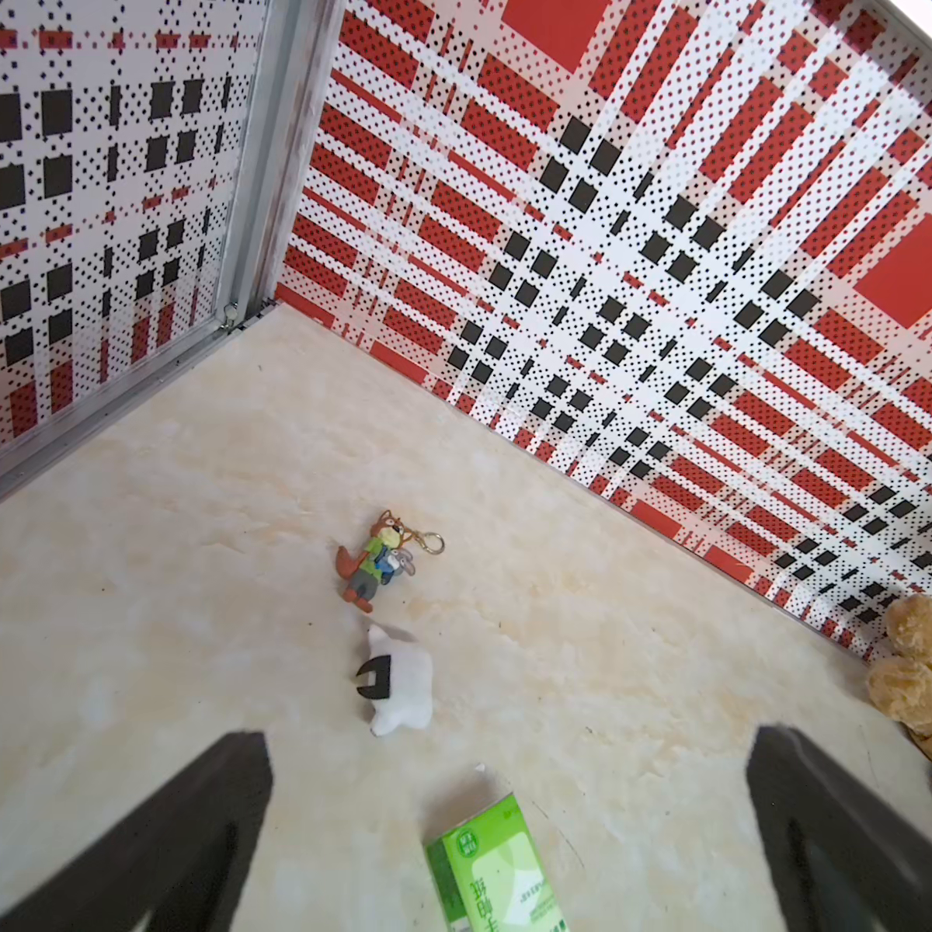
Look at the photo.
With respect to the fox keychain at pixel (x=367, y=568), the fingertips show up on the right side of the frame.
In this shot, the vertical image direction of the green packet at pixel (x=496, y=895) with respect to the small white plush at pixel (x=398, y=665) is down.
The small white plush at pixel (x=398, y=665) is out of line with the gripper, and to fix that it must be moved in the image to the right.
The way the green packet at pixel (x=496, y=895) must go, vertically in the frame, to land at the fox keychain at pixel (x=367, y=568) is up.
